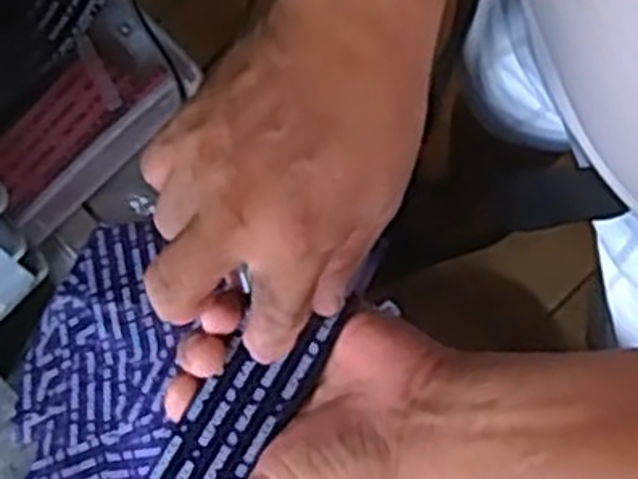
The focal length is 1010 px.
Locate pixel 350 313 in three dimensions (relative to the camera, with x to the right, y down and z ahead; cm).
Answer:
(1.3, 3.1, 43.4)

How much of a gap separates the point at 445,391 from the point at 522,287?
0.935m

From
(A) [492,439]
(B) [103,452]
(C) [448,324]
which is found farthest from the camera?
(C) [448,324]

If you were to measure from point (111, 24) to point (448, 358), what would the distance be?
0.315 meters

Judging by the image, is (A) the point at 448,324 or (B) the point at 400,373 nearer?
(B) the point at 400,373

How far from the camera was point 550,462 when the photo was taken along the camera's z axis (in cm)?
36.5

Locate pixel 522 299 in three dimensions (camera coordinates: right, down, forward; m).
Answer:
(0.257, 0.074, 1.309)

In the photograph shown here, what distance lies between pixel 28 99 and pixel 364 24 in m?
0.328

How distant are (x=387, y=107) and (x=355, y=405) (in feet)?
0.402

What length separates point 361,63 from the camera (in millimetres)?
353

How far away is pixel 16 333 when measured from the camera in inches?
23.76

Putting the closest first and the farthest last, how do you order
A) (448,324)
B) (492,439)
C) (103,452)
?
(492,439)
(103,452)
(448,324)

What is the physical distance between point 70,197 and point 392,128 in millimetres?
294

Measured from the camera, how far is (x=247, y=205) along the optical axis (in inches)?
14.26

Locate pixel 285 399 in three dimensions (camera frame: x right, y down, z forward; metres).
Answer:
(-0.015, 0.068, 0.434)

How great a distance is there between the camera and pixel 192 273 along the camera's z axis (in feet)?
1.222

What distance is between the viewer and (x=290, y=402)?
434mm

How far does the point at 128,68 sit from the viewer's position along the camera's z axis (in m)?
0.632

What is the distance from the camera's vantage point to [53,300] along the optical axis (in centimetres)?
59.6

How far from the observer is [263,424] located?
1.423 ft

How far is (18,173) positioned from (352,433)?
31.5 cm

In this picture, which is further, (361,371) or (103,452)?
(103,452)
